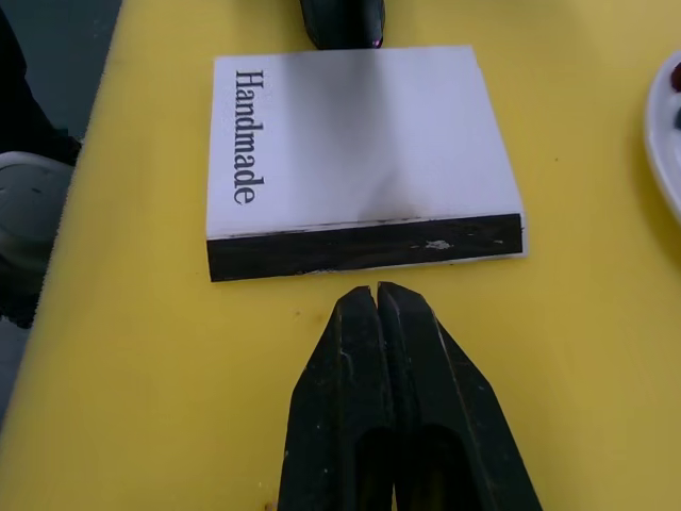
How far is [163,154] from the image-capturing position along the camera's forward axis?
0.128m

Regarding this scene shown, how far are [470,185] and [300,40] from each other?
0.084 meters

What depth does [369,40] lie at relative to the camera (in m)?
0.148

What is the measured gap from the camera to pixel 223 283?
0.370 ft

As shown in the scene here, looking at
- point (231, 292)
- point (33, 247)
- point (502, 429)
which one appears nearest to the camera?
point (502, 429)

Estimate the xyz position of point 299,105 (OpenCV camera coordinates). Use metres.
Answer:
(-0.013, -0.047, 0.132)

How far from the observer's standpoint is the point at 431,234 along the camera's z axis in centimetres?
11.6

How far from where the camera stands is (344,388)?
6.3 centimetres

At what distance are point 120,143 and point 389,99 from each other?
3.40 inches

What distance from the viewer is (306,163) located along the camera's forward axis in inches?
4.81

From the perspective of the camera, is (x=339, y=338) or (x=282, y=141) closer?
(x=339, y=338)

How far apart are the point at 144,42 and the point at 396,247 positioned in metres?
0.117

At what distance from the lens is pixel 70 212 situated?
122 millimetres

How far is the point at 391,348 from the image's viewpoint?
7.2 cm

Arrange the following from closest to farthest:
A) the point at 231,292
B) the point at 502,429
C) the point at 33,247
the point at 502,429, the point at 231,292, the point at 33,247

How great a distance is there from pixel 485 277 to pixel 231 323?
0.229 feet

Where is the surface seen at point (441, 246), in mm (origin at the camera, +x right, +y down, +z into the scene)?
(28, -2, 116)

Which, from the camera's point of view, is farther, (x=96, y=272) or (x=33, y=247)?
(x=33, y=247)

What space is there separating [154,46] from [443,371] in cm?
14.7

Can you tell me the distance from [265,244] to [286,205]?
0.012 metres

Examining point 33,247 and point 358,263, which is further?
point 33,247

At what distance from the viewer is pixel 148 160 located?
127mm

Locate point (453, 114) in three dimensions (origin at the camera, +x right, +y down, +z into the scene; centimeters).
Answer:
(3.7, -4.4, 13.3)
